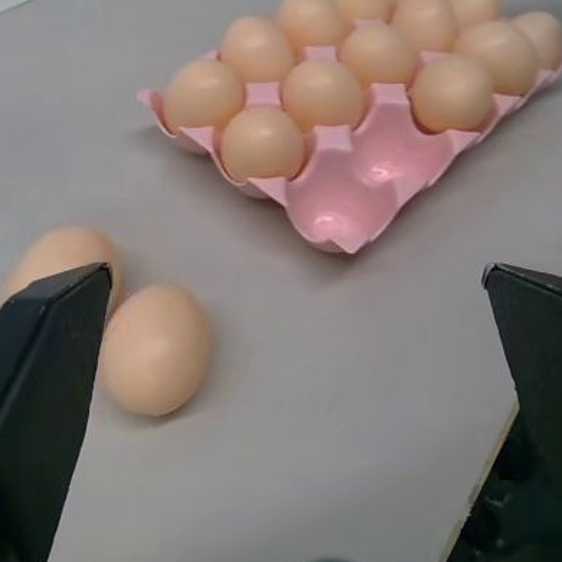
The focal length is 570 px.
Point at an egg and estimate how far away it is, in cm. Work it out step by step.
Position in the image: (156, 343)
Opposite edges: (111, 396), (200, 306)
Apparent size = sqrt((200 - 111)**2 + (396 - 306)**2) = 127 px
Physical size ~ 4.3 cm
Distance = focal length * physical size / apparent size = 570 * 4.3 / 127 = 19.3 cm
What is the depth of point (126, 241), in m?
0.250
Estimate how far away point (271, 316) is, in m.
0.231
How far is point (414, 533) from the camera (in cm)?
18.1
